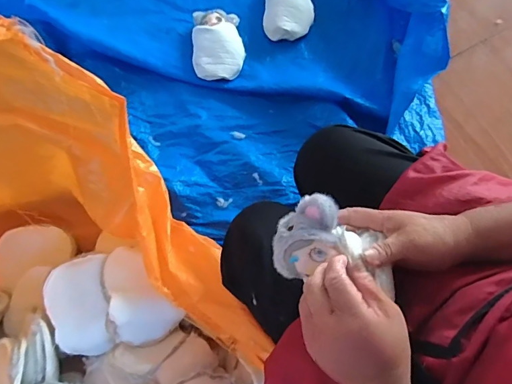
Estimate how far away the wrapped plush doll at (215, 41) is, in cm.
95.0
